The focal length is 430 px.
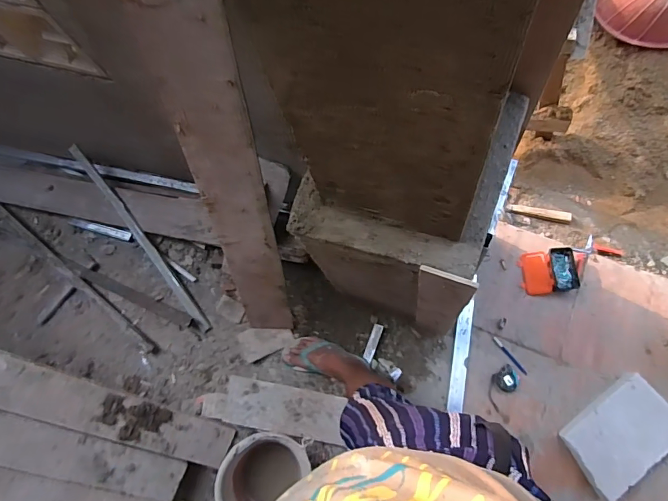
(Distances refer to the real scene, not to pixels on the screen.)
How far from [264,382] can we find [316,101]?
1049 mm

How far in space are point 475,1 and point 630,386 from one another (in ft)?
4.434

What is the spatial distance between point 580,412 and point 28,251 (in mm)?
1898

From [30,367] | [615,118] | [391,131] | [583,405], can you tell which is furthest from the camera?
[615,118]

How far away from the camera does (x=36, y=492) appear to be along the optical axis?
1123 millimetres

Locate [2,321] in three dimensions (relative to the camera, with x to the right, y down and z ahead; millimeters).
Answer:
(-1144, 245, 1603)

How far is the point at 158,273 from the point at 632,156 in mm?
1669

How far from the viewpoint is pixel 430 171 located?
0.522m

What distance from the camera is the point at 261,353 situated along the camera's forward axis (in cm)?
139.0

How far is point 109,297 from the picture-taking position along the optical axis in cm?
153.5

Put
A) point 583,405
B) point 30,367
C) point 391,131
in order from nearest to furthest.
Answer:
point 391,131, point 30,367, point 583,405

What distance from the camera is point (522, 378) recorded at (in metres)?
1.331

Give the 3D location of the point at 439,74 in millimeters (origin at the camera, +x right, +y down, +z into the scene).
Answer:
(90, -150, 359)

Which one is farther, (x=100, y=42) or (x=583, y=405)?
(x=583, y=405)

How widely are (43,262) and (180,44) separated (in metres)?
1.267

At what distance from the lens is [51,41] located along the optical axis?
40.28 inches

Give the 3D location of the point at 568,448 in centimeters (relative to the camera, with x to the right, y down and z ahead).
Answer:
(69.1, 58.1, 123.9)

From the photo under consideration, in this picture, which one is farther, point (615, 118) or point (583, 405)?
point (615, 118)

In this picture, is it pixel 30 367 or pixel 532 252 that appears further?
pixel 532 252

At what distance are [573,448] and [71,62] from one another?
166.1 centimetres

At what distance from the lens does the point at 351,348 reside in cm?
139.0

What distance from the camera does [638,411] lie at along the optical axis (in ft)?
3.948

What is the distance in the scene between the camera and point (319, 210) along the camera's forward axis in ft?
2.538
